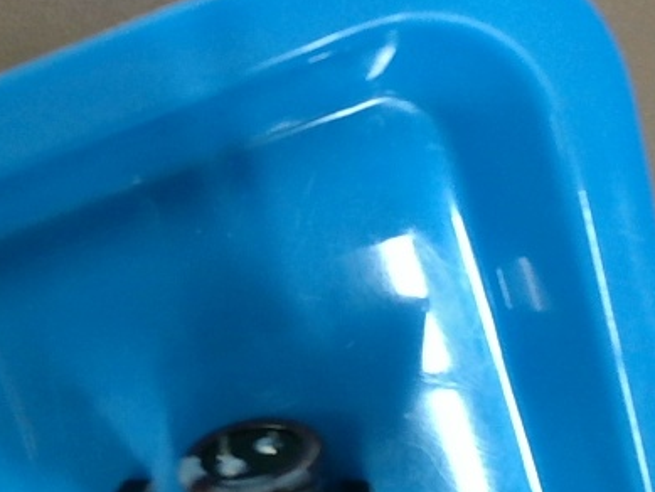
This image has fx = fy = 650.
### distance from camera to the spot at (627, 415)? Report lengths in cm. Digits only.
11.9

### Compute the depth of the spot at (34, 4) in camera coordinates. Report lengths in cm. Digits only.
12.6

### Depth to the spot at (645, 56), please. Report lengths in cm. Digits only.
13.8

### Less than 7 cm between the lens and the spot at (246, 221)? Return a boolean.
False

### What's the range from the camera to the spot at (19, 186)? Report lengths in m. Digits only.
0.108

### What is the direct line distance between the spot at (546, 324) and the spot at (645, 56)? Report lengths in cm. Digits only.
5.8

